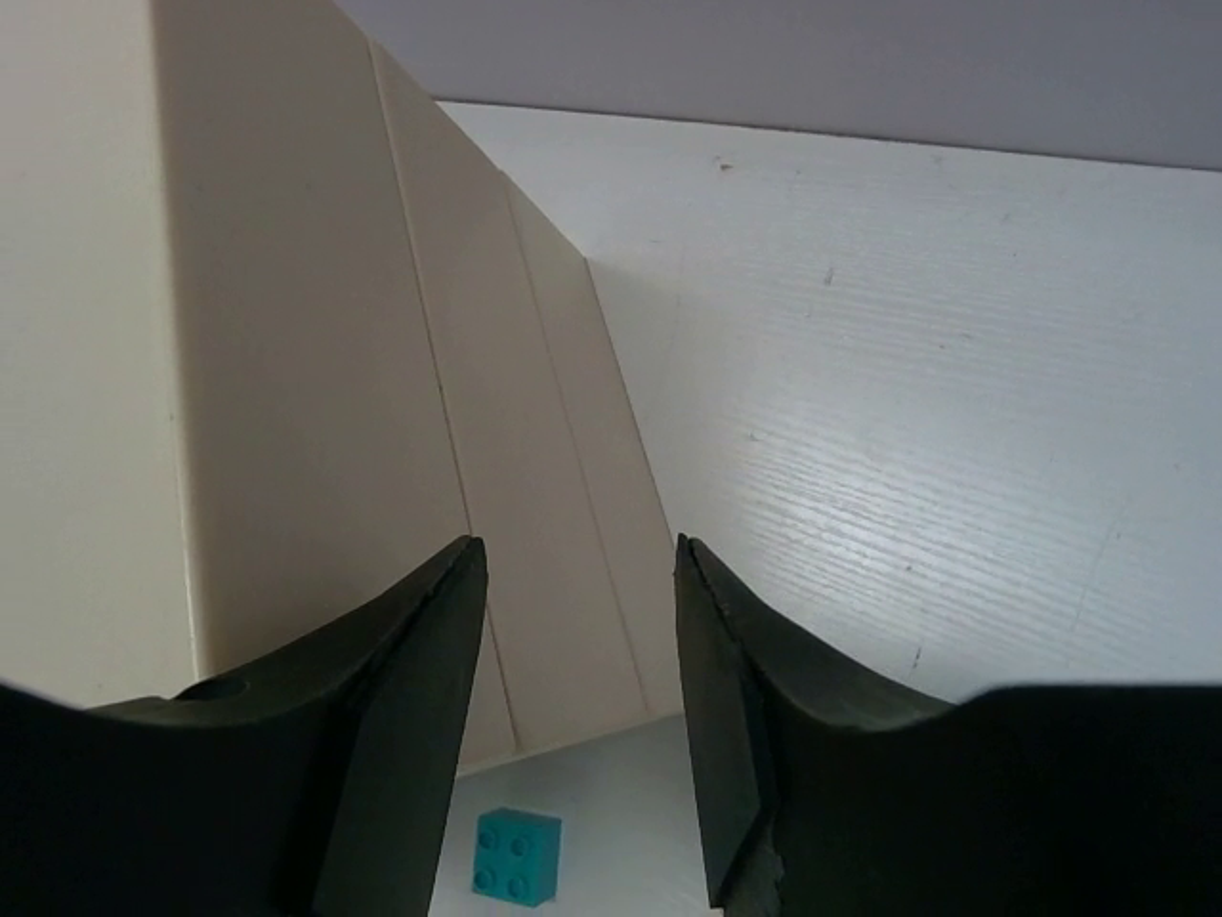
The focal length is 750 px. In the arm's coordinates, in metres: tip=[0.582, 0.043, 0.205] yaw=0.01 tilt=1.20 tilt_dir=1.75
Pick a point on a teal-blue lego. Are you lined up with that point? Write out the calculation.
Teal-blue lego: at (516, 841)
Spot straight below the gripper: (772, 622)
Error right in the picture ≈ -0.111 m
Error up in the picture ≈ -0.090 m
Picture right, in the arm's axes = (cos(yaw), sin(yaw)) = (cos(0.01), sin(0.01)) = (1.000, 0.010)
Picture up, in the arm's axes = (-sin(yaw), cos(yaw)) = (-0.010, 1.000)
Move = error right × picture right + error up × picture up = -0.111 × (1.000, 0.010) + (-0.090) × (-0.010, 1.000) = (-0.110, -0.091) m
Target = tip + move = (0.582, 0.043) + (-0.110, -0.091) = (0.472, -0.048) m
Distance to move = √((-0.110)² + (-0.091)²) = 0.143 m
Lined up (within 0.02 m)? 0.143 ≥ 0.02, so no
